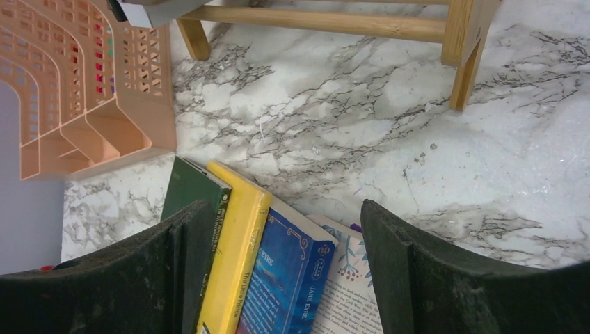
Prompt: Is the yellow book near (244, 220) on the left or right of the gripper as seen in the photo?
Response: left

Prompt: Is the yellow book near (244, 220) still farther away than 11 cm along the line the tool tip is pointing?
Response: No.

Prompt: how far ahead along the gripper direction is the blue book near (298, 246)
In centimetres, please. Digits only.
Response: 3

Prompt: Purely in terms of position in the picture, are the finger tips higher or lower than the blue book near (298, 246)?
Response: Higher.

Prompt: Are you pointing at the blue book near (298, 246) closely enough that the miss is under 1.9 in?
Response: No.

